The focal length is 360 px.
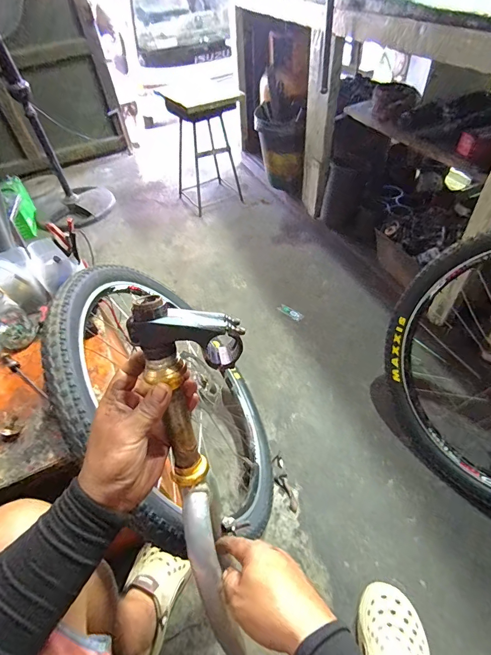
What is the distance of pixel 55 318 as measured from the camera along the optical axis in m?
0.567

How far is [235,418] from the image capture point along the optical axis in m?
1.080

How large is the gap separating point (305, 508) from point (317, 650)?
0.626 metres

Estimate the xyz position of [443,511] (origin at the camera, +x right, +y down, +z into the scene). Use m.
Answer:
(0.476, 0.442, 0.873)

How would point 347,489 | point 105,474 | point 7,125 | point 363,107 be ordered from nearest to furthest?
point 105,474
point 347,489
point 363,107
point 7,125

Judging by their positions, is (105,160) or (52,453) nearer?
(52,453)

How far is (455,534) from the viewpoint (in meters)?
0.842

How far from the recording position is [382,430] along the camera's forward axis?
101.9cm

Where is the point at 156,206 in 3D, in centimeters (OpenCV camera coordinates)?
(-48.7, -65.9, 198.6)

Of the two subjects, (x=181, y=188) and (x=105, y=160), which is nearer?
(x=181, y=188)

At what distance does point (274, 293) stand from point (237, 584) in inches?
44.23

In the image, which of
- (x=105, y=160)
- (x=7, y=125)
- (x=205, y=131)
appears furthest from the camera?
(x=105, y=160)

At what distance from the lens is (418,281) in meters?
0.905

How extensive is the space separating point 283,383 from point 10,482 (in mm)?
776

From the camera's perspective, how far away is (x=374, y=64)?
195.8 cm

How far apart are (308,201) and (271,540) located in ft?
4.246

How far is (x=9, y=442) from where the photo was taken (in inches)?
22.24

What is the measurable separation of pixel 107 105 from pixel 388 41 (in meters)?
1.969

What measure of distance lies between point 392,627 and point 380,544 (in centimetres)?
16.8

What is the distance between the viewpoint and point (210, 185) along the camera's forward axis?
2054 mm

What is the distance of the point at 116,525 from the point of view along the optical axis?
0.362 meters

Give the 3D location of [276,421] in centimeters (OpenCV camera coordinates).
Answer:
(9.3, 27.7, 107.4)

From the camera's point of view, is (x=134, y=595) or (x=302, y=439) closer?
(x=134, y=595)
